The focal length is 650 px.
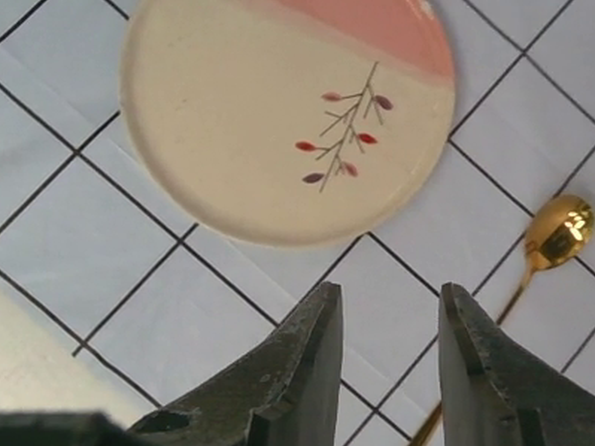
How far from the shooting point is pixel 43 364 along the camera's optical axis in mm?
411

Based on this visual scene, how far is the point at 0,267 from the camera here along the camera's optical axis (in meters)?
0.414

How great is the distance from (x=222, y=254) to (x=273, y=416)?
34.4cm

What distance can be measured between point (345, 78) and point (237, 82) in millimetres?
68

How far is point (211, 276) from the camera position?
41.5 cm

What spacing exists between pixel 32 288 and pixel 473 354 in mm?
368

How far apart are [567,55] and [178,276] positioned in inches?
11.88

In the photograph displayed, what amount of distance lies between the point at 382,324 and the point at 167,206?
155mm

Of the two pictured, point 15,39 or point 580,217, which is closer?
point 580,217

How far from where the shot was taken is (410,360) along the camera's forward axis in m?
0.413

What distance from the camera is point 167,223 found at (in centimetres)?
41.7

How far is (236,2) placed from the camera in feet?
1.377

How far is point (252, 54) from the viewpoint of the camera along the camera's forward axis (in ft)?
1.372

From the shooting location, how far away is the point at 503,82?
42.6 centimetres

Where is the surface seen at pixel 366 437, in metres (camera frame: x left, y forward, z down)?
(-0.045, 0.410, 0.137)

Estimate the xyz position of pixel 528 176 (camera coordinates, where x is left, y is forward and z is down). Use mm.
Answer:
(-158, 422, -32)

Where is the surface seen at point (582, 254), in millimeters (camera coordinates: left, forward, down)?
(-196, 419, 22)

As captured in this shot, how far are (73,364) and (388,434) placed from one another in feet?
0.649

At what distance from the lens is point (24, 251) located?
1.361ft
